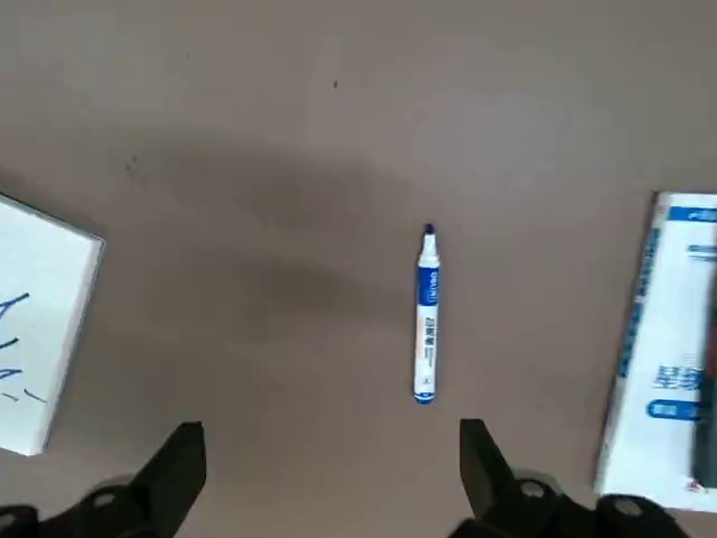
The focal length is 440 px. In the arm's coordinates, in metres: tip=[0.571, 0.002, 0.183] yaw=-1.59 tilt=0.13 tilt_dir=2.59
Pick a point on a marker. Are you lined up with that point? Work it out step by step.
Marker: pixel (429, 262)
Going straight down, the gripper lands at: (364, 291)
Offset right in the image ≈ 0.047 m
Offset up in the image ≈ 0.025 m
Image right, in the arm's axes = (cos(yaw), sin(yaw)) = (cos(-1.59), sin(-1.59)) = (-0.019, -1.000)
Image up, in the arm's axes = (-sin(yaw), cos(yaw)) = (1.000, -0.019)
Move = offset right × image right + offset up × image up = 0.047 × (-0.019, -1.000) + 0.025 × (1.000, -0.019) = (0.024, -0.047) m
Target = tip + move = (0.571, 0.002) + (0.024, -0.047) = (0.595, -0.045) m
Length of the move = √(0.024² + (-0.047)²) = 0.053 m
Lined up (within 0.02 m)? 0.053 ≥ 0.02, so no
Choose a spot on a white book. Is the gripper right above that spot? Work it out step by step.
White book: pixel (48, 258)
Going straight down, the gripper lands at: (364, 291)
Offset right in the image ≈ -0.241 m
Offset up in the image ≈ 0.025 m
Image right, in the arm's axes = (cos(yaw), sin(yaw)) = (cos(-1.59), sin(-1.59)) = (-0.019, -1.000)
Image up, in the arm's axes = (-sin(yaw), cos(yaw)) = (1.000, -0.019)
Move = offset right × image right + offset up × image up = -0.241 × (-0.019, -1.000) + 0.025 × (1.000, -0.019) = (0.030, 0.241) m
Target = tip + move = (0.571, 0.002) + (0.030, 0.241) = (0.601, 0.243) m
Length of the move = √(0.030² + 0.241²) = 0.243 m
Lined up (within 0.02 m)? 0.243 ≥ 0.02, so no
